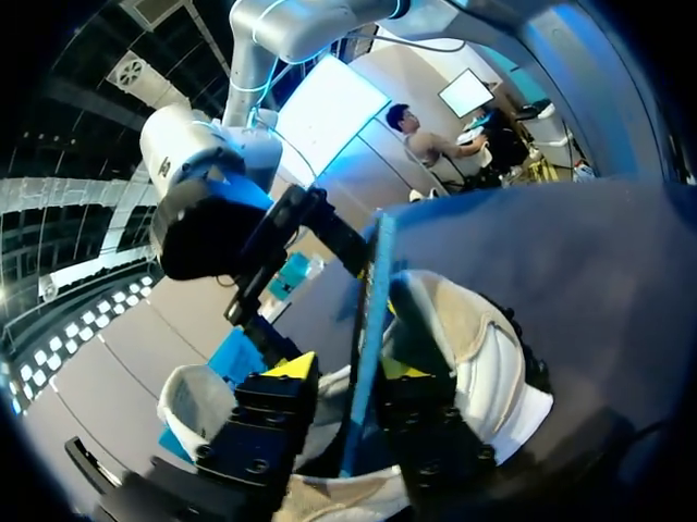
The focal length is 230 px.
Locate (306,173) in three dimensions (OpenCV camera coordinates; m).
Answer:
(-0.349, -0.808, 1.868)

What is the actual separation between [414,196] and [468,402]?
1958 mm

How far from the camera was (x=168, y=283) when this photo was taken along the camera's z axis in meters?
2.06

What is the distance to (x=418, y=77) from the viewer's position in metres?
1.80

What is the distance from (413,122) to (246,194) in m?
1.91

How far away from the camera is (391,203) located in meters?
2.02

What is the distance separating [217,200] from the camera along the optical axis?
0.11 metres

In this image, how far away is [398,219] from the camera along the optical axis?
0.65m

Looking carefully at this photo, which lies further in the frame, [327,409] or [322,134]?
[322,134]

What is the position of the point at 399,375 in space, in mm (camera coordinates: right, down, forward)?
(21, 44, 84)

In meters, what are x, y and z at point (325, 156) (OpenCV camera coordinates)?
(-0.178, -0.909, 1.739)

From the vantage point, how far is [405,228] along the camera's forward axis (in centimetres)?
53.2

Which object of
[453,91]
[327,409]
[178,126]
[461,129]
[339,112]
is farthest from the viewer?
[461,129]

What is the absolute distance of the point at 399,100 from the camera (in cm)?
188.0

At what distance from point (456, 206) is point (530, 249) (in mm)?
232

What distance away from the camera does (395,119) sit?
155.2cm

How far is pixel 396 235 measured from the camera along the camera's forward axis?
0.55 metres

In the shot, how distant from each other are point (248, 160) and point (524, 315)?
0.34 meters

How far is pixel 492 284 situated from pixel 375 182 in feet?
6.37

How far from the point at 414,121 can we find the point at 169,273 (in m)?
2.00

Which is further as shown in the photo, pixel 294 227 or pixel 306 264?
pixel 306 264

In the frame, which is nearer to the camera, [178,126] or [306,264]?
[178,126]

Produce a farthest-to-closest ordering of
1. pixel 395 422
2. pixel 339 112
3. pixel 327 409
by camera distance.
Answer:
pixel 339 112 > pixel 327 409 > pixel 395 422
